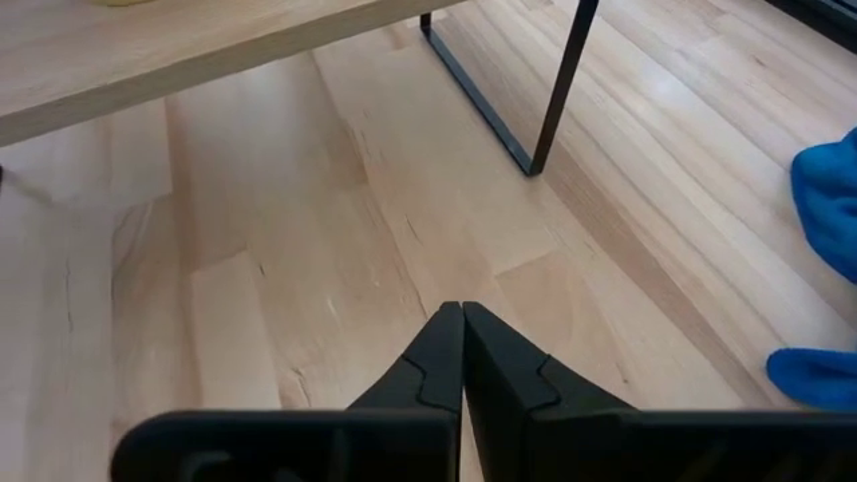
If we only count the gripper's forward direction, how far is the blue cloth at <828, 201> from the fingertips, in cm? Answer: 15.3 cm.
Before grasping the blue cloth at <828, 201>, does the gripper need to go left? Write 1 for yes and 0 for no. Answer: 0
